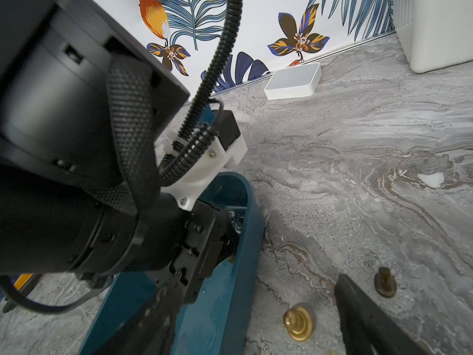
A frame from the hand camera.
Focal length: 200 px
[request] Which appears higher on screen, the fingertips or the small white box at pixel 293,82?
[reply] In the photo, the small white box at pixel 293,82 appears higher than the fingertips.
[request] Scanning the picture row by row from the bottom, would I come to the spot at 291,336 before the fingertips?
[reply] Yes.
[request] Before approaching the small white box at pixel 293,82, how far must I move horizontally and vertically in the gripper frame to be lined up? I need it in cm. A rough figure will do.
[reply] Go 6 centimetres right and 6 centimetres up.
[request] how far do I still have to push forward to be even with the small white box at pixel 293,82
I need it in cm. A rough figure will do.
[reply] 37 centimetres from the fingertips.
